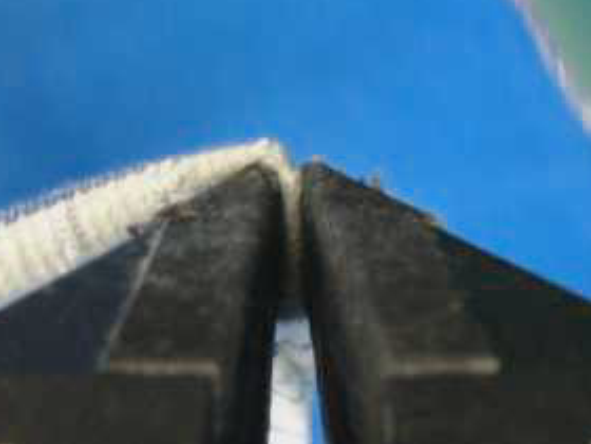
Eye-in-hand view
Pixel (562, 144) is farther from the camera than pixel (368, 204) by 0.229 metres.
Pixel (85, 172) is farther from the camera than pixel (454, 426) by 0.256 metres.
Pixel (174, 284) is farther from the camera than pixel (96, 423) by 0.029 metres.
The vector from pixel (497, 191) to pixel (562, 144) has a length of 0.023 metres.
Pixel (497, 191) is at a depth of 0.357 metres.
